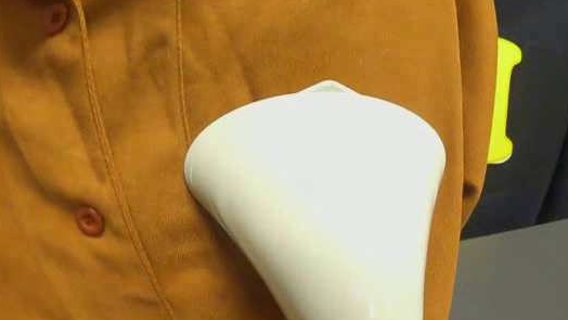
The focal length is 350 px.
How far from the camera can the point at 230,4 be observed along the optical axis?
0.420 feet

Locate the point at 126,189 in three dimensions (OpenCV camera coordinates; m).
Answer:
(-0.066, 0.011, 0.137)

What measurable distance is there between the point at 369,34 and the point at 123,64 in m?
0.100

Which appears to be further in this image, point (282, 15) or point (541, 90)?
point (541, 90)

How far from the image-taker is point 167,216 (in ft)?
0.466

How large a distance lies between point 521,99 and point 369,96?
0.732m

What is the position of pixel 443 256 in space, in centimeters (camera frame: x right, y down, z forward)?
(8.0, 5.6, 16.2)

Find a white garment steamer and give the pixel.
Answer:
(332, 230)

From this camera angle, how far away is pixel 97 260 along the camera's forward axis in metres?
0.141

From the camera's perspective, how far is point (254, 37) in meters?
0.133

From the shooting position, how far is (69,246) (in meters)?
0.138

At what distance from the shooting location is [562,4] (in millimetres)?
571

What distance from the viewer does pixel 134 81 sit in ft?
0.424

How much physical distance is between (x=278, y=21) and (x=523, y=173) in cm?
84.1

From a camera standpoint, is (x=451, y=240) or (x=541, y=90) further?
(x=541, y=90)

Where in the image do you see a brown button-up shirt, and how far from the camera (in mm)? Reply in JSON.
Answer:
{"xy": [104, 122], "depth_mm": 130}

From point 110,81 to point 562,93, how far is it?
0.909 meters

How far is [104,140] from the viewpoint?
5.17 inches
